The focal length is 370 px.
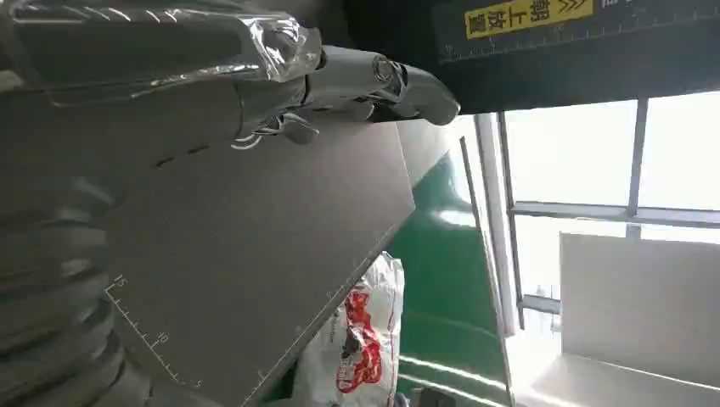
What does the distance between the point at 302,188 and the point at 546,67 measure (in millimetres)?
230

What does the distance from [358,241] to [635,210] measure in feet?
8.166

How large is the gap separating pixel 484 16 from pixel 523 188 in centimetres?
255.4

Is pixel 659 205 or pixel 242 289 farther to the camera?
pixel 659 205

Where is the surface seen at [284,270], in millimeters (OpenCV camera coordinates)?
(-70, 55, 312)

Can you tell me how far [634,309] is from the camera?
2.182 meters

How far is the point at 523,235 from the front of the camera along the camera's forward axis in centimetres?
268.0

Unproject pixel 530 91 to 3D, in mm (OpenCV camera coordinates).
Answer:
(142, -98, 313)

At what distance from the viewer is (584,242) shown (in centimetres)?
218.2

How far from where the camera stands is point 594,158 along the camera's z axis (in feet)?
7.483

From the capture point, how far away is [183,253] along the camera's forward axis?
0.233m

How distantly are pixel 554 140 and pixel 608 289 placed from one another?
0.993 m

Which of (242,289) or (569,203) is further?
(569,203)

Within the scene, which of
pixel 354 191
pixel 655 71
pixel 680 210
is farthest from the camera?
pixel 680 210

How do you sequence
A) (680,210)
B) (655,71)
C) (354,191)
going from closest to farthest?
(655,71) → (354,191) → (680,210)

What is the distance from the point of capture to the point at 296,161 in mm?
322

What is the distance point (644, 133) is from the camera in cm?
206.4

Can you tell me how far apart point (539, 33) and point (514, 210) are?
2516 mm

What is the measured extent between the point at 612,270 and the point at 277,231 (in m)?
2.446

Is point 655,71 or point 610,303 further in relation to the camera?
point 610,303

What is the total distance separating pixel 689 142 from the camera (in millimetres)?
1973

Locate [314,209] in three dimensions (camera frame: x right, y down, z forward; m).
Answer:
(-0.049, 0.004, 0.346)

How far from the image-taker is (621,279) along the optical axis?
2152mm
